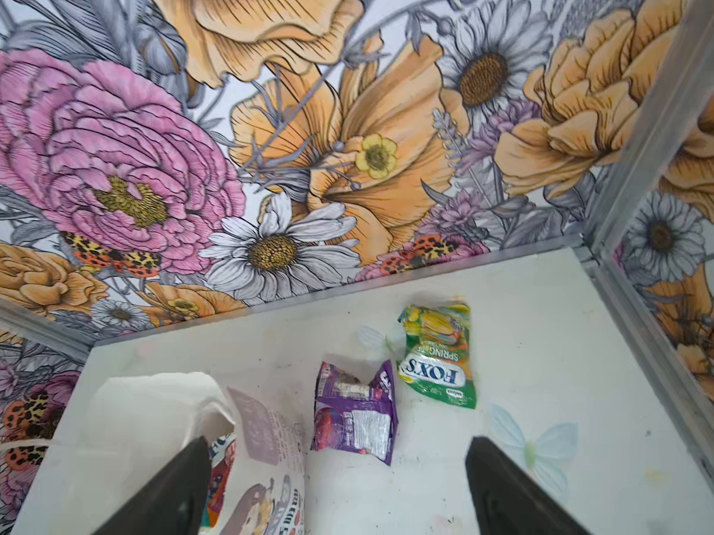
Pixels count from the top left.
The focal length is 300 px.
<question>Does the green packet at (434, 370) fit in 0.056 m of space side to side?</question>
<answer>No</answer>
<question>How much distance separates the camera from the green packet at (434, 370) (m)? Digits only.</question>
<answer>0.442</answer>
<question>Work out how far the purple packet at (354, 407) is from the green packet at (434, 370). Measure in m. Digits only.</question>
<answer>0.129</answer>
